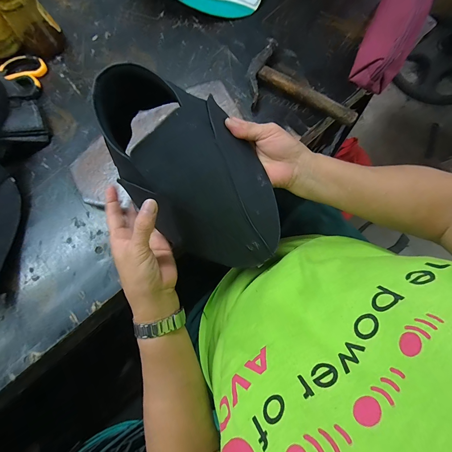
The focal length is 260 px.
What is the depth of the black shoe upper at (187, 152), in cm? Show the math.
Edge pixels: (108, 66), (262, 263)
Actual span ≈ 29.4 cm
Span in the image = √((262 - 108)² + (263 - 66)²) = 250 px
Distance from the camera = focal length · actual span / span in the image = 260 · 29.4 / 250 = 30.6 cm
